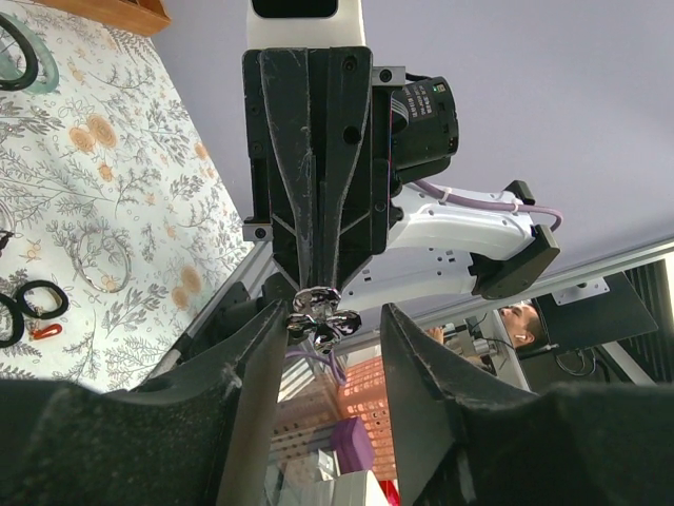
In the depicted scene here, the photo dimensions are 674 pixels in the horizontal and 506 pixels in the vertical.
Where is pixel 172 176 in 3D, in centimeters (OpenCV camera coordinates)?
(-23.6, -11.6, 57.6)

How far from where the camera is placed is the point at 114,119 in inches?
19.51

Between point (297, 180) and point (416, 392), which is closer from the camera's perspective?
point (416, 392)

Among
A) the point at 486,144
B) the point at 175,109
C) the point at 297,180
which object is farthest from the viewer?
the point at 486,144

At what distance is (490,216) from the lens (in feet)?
1.336

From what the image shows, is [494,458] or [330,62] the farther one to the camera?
[330,62]

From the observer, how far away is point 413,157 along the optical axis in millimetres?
282

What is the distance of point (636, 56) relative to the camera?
641 mm

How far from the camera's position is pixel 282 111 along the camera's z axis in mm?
179

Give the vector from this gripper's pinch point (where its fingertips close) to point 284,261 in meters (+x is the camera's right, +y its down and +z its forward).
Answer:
(-0.023, -0.017, 0.054)

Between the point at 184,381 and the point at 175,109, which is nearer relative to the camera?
the point at 184,381

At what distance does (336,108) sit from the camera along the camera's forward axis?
179 mm

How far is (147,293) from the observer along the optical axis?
1.476 feet

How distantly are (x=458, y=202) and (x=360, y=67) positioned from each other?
242mm

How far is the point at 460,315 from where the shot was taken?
814 mm

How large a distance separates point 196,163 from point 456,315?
0.557 m

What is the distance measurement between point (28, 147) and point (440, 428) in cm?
44.3

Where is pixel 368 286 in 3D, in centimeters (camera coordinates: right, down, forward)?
(3.5, 3.3, 50.2)

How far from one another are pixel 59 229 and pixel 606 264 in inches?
33.70

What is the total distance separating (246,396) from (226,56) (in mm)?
748

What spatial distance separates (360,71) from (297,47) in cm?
3.9

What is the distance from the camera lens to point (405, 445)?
0.092m

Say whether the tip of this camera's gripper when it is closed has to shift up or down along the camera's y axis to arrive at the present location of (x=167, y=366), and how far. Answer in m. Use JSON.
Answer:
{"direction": "down", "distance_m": 0.098}

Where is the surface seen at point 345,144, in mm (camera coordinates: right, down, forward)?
(3, -49, 176)

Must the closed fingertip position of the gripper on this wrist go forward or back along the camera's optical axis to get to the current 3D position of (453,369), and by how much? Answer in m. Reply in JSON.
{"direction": "back", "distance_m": 0.064}

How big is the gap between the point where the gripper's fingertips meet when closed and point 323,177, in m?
0.058

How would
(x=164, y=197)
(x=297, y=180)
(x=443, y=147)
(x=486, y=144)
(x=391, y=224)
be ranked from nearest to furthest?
(x=297, y=180) → (x=443, y=147) → (x=391, y=224) → (x=164, y=197) → (x=486, y=144)
